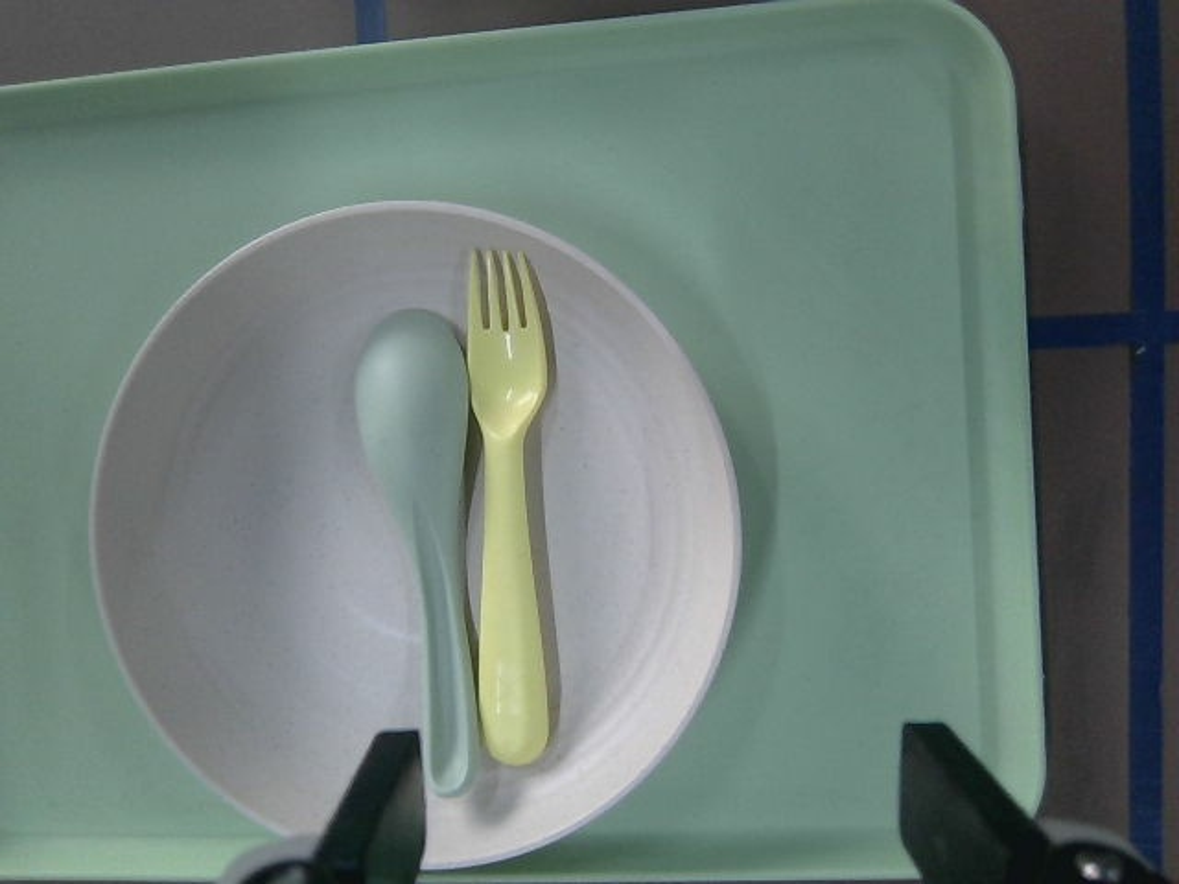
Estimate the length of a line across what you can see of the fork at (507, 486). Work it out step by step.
True size ~ 15.8 cm
Edge pixels: (506, 253), (509, 763)
Apparent size = sqrt((509 - 506)**2 + (763 - 253)**2) = 510 px
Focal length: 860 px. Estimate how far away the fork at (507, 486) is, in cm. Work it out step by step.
Distance = focal length * true size / apparent size = 860 * 15.8 / 510 = 26.6 cm
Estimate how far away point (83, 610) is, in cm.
29.3
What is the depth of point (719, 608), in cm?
24.8
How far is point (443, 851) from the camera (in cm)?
26.3
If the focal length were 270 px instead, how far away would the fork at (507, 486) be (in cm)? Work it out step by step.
Distance = focal length * true size / apparent size = 270 * 15.8 / 510 = 8.4 cm
